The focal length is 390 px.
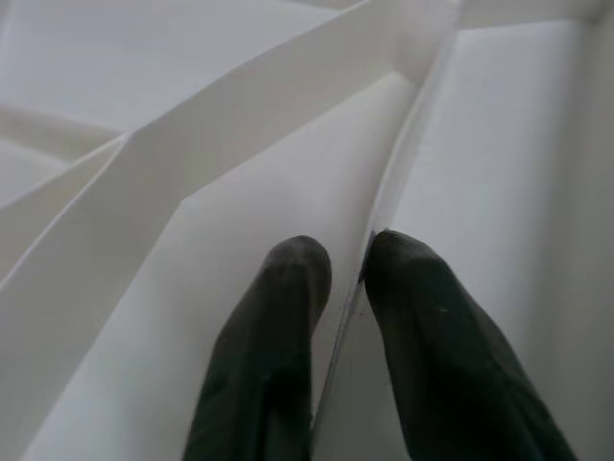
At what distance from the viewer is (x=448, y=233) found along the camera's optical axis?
12.6 cm

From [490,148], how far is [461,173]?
1.5cm

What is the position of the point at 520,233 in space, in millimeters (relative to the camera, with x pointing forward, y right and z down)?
(123, 68, 1)

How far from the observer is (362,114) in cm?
15.6

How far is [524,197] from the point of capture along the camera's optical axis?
5.04 inches

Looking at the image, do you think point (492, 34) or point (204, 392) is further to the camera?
point (492, 34)

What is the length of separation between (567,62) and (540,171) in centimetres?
5.4

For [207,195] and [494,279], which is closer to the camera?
[494,279]

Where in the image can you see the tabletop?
(192, 145)

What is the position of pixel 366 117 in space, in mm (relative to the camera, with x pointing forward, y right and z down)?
(155, 23, -45)

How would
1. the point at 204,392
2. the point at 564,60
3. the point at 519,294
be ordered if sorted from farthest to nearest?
the point at 564,60 > the point at 519,294 > the point at 204,392

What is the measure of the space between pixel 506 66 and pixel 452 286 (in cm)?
12.2

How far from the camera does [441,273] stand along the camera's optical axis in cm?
7.4

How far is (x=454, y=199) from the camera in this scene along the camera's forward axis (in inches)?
5.18

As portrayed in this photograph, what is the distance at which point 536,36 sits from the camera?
15.5 cm

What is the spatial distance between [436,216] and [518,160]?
0.036m

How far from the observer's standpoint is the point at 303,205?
0.145 meters

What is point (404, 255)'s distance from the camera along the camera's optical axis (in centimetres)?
7.9
